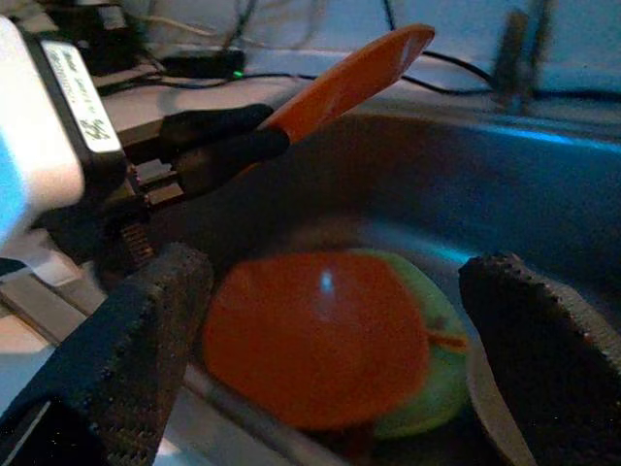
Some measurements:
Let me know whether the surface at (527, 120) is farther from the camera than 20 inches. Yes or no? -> No.
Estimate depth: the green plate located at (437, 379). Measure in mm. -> 338 millimetres.
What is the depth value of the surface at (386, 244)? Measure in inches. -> 19.4 inches.
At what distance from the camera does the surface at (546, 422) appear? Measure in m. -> 0.072 metres.
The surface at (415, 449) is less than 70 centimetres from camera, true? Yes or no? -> Yes.
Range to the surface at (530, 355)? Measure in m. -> 0.075 metres.
